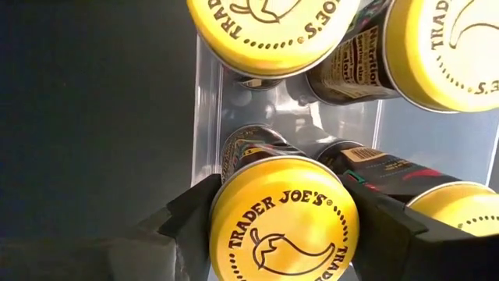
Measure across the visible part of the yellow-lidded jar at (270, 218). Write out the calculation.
Real size ≈ 4.7 cm
Edge pixels: (211, 218), (358, 218)
Size in the image = 358 - 211 = 147 px
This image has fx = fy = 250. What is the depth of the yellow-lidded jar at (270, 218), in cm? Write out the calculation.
Distance from the camera = focal length × real size / size in the image = 250 × 4.7 / 147 = 8.0 cm
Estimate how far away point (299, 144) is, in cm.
19.2
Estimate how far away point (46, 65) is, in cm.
17.7
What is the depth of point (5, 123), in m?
0.183
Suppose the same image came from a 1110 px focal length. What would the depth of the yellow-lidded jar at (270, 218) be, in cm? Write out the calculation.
Distance from the camera = focal length × real size / size in the image = 1110 × 4.7 / 147 = 35.5 cm
